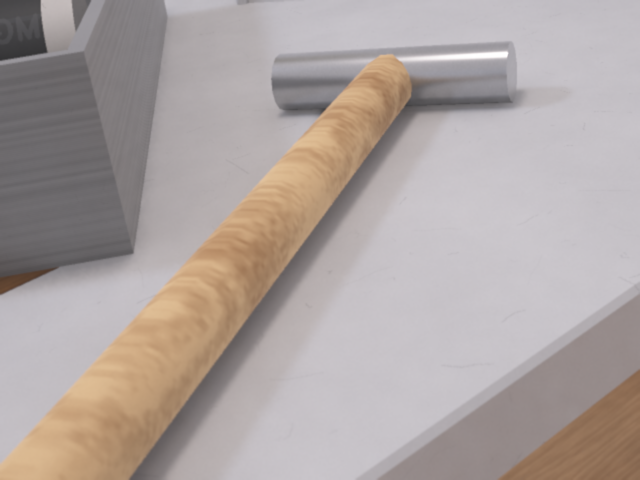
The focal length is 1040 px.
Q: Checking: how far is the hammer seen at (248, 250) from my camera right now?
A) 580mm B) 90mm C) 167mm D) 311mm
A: D)
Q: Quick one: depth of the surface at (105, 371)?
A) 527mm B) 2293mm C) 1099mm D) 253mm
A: D)
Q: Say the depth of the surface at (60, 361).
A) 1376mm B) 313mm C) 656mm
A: B)
